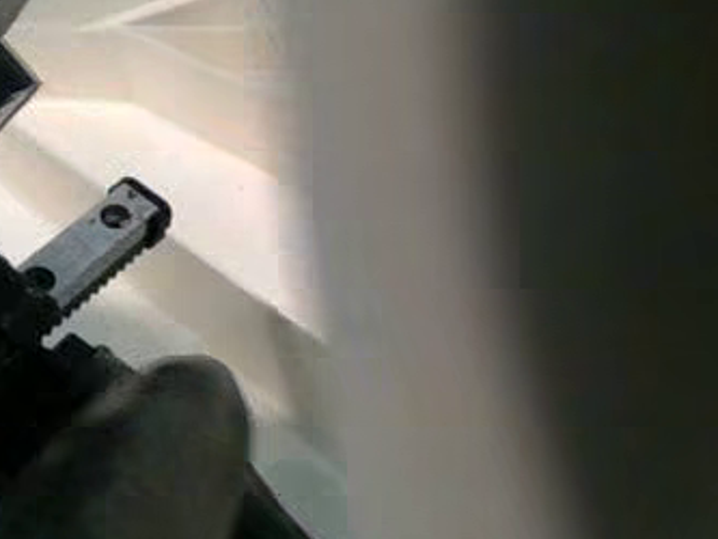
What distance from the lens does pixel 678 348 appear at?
0.100 meters

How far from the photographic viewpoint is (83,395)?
128mm

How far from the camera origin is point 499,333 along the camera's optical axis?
0.086 metres

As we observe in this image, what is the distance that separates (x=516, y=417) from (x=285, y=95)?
0.039 meters

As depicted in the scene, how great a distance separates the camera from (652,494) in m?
0.094

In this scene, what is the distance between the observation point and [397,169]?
0.271 ft

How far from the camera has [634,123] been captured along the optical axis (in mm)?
99

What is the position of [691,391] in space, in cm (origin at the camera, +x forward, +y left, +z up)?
(9.6, -3.7, -1.3)

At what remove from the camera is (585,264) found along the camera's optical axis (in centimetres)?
8.8

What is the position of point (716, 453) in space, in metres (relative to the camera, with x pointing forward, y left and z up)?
(0.097, -0.040, -0.020)

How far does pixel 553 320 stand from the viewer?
87 mm

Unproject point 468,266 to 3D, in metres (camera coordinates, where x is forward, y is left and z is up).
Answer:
(0.085, -0.011, 0.000)

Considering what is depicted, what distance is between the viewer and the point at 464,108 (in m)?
0.077

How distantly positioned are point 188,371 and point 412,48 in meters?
0.038

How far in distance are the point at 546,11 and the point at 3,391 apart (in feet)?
0.272

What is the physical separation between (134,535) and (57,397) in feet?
0.218

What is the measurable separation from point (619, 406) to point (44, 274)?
3.27 inches
